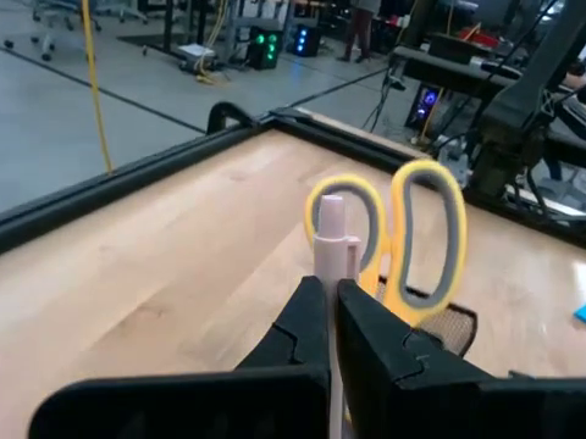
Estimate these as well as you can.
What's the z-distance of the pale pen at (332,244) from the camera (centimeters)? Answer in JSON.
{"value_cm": 10.6}
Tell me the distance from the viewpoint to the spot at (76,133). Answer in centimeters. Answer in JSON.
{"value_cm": 237.6}
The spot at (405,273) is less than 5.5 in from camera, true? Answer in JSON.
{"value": false}
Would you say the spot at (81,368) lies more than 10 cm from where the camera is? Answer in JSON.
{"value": true}
